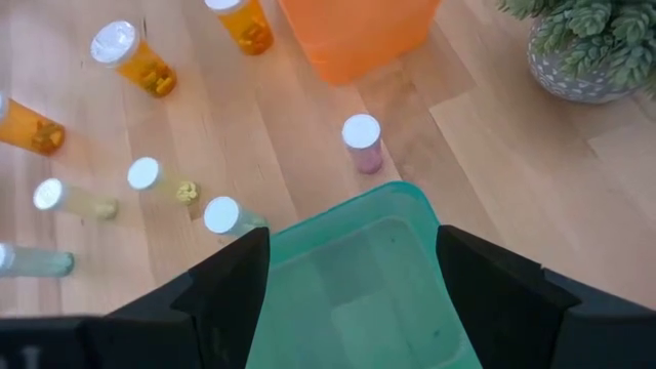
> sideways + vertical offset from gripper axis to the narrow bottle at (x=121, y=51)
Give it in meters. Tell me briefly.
Move the gripper 0.195 meters left and 0.063 meters up.
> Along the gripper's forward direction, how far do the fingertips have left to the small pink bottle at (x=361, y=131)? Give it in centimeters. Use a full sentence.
Projected onto the approach axis, the distance from the fingertips to the small pink bottle at (x=361, y=131) comes to 13.3 centimeters.
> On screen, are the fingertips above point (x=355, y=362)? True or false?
True.
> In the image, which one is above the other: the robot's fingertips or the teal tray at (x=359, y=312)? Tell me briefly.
The robot's fingertips appear above the teal tray at (x=359, y=312) in the image.
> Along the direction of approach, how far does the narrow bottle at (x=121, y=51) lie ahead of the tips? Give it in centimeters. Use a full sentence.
The approach depth from the fingertips to the narrow bottle at (x=121, y=51) is about 22.0 centimeters.
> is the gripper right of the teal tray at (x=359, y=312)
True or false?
false
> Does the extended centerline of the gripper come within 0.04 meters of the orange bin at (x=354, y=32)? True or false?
false
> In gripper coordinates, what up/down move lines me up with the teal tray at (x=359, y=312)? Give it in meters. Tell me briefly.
Shift 0.125 meters down.
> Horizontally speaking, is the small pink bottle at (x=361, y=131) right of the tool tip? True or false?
true
